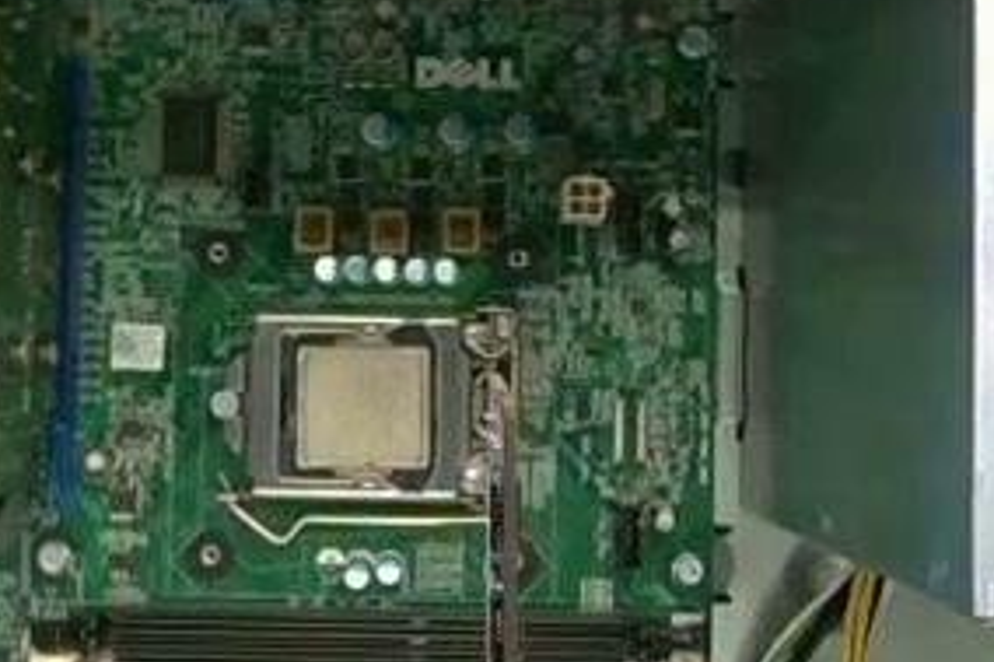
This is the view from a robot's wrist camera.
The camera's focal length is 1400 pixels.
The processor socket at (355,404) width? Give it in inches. About 2.2 inches.
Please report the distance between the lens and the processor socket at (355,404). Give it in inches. About 13.4 inches.
